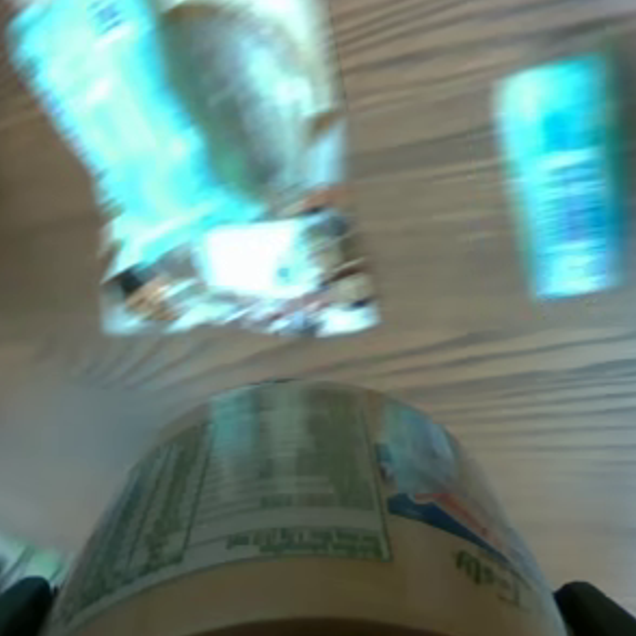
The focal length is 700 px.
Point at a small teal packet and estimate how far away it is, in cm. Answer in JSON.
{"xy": [557, 128], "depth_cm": 21.1}
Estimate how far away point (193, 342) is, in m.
0.442
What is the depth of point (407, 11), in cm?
26.6
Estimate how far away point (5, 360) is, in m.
0.586
